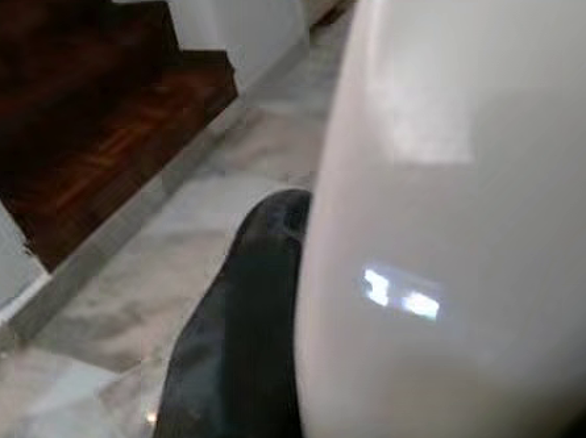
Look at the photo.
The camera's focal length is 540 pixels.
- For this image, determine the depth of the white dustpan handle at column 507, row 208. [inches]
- 2.3 in
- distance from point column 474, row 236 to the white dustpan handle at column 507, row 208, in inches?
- 0.2 in
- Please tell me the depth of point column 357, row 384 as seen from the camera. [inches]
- 2.9 in
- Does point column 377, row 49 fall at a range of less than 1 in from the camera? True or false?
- false
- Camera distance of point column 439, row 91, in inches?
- 2.4 in
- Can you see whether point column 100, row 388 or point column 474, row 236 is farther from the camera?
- point column 100, row 388
